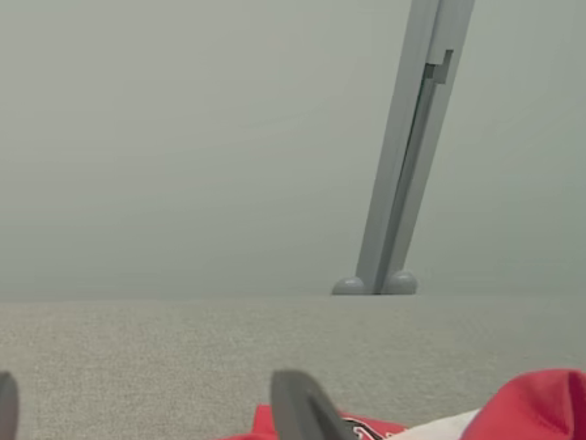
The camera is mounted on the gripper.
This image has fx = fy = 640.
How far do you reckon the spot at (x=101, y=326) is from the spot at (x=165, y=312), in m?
0.050 meters
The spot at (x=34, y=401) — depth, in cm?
32.5 centimeters
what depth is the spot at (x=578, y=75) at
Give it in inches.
31.9 inches
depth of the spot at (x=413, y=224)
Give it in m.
0.841 meters
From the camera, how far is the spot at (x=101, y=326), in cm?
41.8 centimeters
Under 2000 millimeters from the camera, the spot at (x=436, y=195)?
yes
